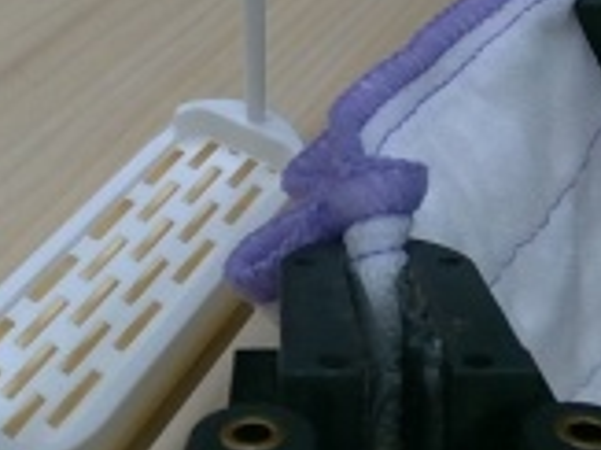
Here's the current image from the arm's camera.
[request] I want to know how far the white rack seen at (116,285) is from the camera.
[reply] 27.4 centimetres.
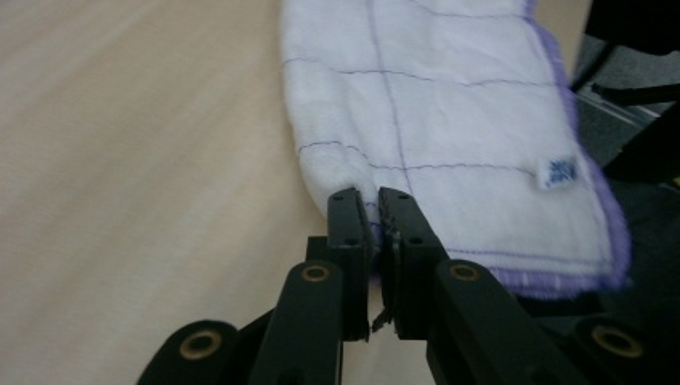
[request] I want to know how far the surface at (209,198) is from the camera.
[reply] 14.4 centimetres.
